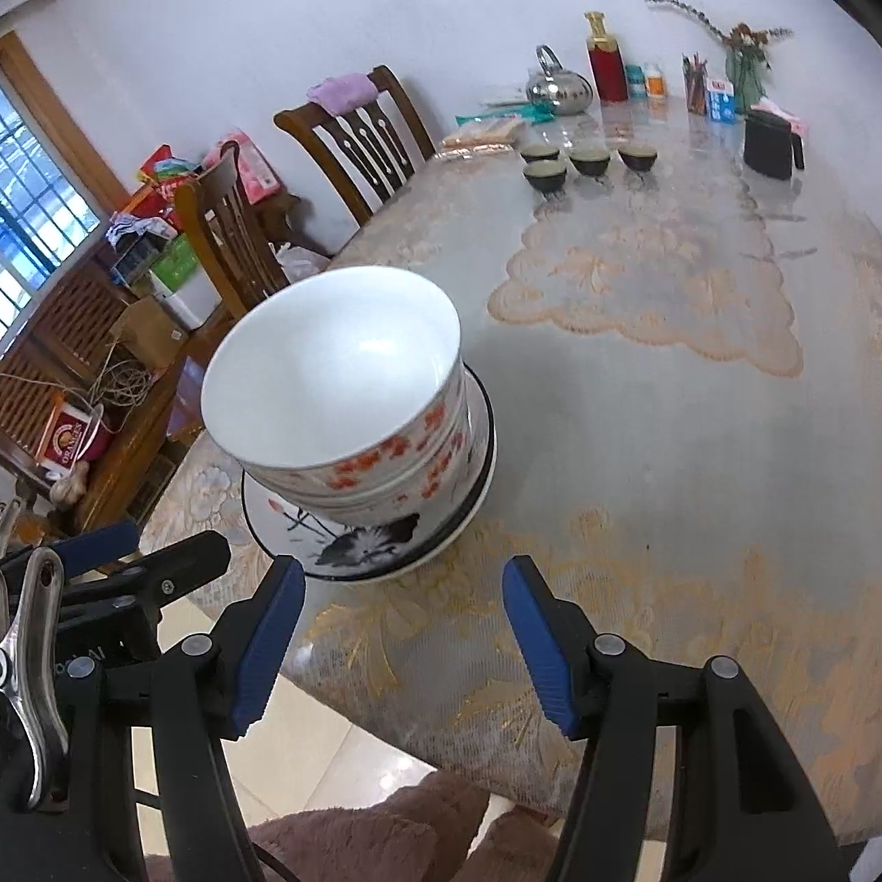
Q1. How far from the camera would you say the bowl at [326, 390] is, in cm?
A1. Close to 20.7 cm.

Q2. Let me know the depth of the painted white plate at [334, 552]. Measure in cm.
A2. About 25.7 cm.

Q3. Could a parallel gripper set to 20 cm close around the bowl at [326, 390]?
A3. yep

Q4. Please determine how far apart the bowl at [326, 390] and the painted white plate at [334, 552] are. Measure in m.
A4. Around 0.106 m, point to point.

